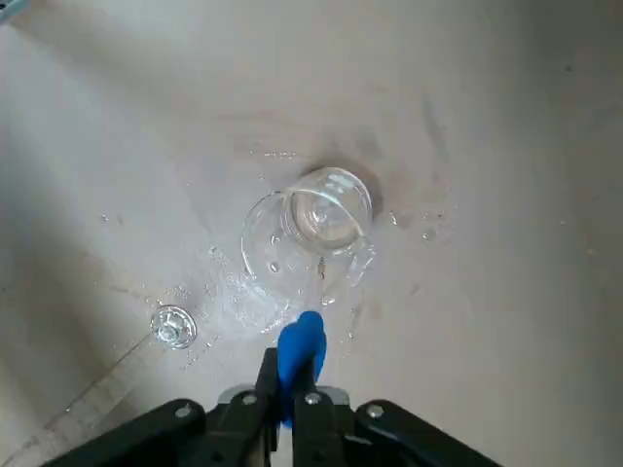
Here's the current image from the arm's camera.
> For this image, determine the depth of the spot at (x=300, y=348). [centimetres]
About 13.8 centimetres from the camera.
> Find the real distance, not the image one, between the point at (x=490, y=157) and the point at (x=452, y=424). [centimetres]
Around 30.4 centimetres, point to point.
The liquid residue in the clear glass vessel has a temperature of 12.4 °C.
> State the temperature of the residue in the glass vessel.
12.4 °C
> Length of the straight line joining the point at (x=62, y=112) and the spot at (x=300, y=348)? [centimetres]
I get 42.3 centimetres.
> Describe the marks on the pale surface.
It has scattered water droplets and faint brownish smudges.
> Which of these two is further from the camera: the point at (x=260, y=32), the point at (x=62, y=112)?
The point at (x=62, y=112) lies farther out.
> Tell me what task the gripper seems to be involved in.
The gripper seems to be handling a blue-ended item over a clear glass vessel, perhaps to transfer liquid.
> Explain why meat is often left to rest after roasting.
Resting lets the juices settle back through the meat so that it stays moist when cut.
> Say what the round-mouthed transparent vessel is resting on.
It is resting on a pale, wet surface.
